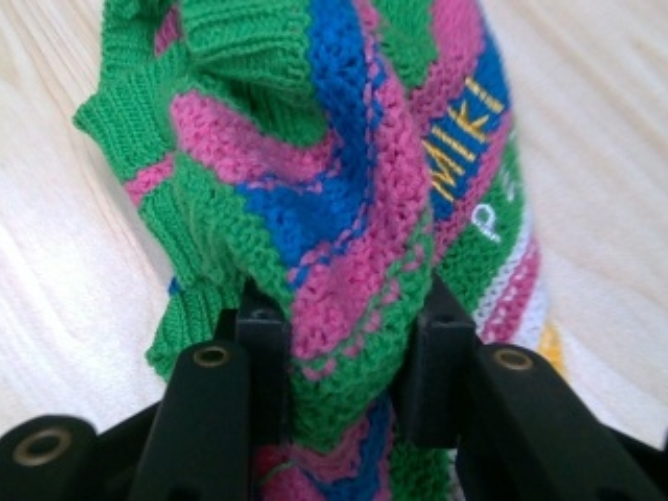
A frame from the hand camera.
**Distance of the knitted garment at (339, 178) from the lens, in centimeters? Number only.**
8.7

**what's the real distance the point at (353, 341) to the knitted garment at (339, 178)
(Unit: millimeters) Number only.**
31

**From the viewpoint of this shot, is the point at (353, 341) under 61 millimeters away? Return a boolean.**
False

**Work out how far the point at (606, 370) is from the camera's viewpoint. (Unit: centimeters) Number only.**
13.1

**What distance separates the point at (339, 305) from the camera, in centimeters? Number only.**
7.7

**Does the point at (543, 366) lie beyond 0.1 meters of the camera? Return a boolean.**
False

